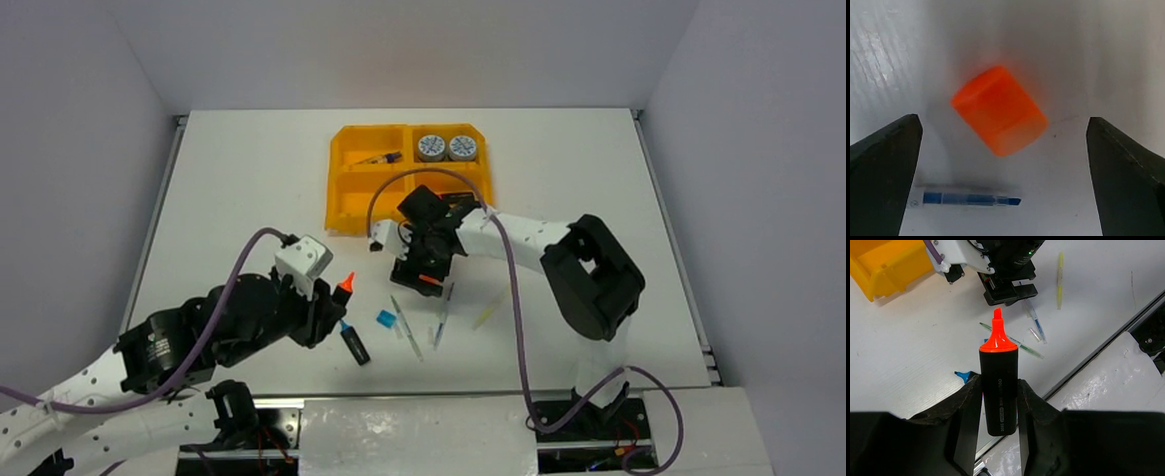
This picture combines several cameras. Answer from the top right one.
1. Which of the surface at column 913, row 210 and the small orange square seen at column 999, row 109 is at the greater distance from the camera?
surface at column 913, row 210
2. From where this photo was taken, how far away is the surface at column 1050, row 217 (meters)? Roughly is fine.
0.20
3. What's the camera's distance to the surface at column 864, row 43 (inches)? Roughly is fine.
6
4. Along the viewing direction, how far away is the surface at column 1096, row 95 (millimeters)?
157
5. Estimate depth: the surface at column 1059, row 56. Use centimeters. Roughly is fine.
15
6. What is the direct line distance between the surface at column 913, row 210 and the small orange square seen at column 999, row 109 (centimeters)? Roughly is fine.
8
